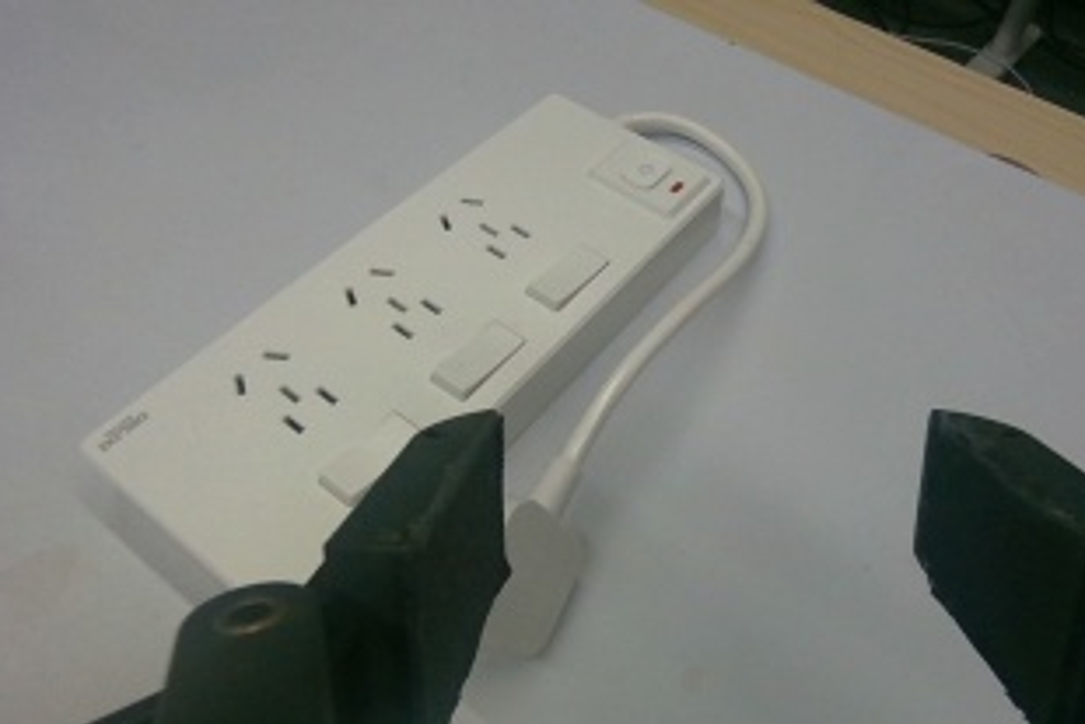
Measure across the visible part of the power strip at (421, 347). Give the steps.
Actual size ~ 22.5 cm
Opposite edges: (140, 555), (677, 158)
Size in the image = sqrt((677 - 140)**2 + (555 - 158)**2) = 668 px
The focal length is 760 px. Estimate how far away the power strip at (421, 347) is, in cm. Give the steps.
Depth = focal length * actual size / size in the image = 760 * 22.5 / 668 = 25.6 cm
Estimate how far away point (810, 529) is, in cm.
24.1
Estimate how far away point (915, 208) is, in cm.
32.3
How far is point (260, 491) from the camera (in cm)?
21.0
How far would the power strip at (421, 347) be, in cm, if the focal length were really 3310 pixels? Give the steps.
Depth = focal length * actual size / size in the image = 3310 * 22.5 / 668 = 111.5 cm
